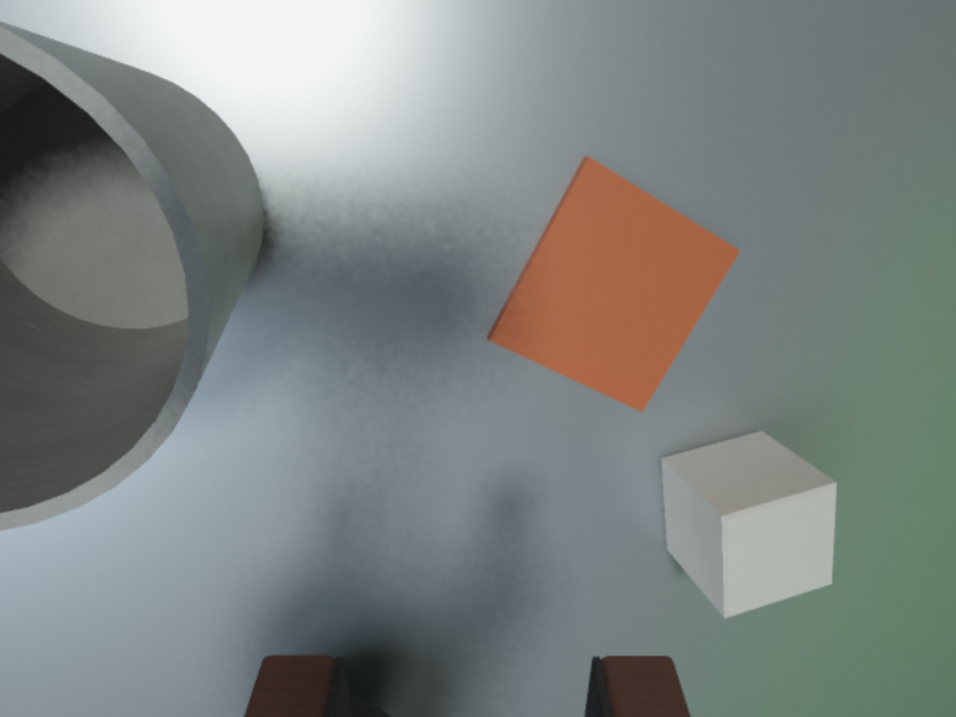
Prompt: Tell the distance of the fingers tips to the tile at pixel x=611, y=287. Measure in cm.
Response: approx 14.6 centimetres

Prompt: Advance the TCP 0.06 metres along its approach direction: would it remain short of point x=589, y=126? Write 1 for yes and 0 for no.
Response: 1

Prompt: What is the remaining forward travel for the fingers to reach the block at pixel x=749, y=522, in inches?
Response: Roughly 3.7 inches ahead of the tips.

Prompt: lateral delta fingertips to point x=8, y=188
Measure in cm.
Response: From here, 12.4 centimetres left.

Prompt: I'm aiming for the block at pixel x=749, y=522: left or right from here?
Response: Looks like right.

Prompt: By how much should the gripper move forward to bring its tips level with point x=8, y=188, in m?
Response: About 0.103 metres.

